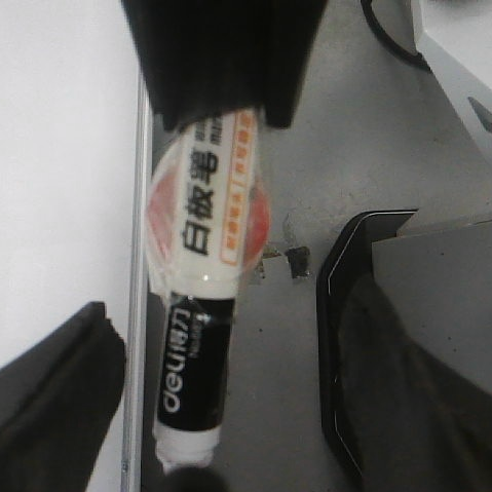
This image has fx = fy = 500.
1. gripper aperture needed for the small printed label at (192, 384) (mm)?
About 13 mm.
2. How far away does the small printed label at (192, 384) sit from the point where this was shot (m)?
About 0.101 m.
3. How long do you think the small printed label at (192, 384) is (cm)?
About 2.6 cm.
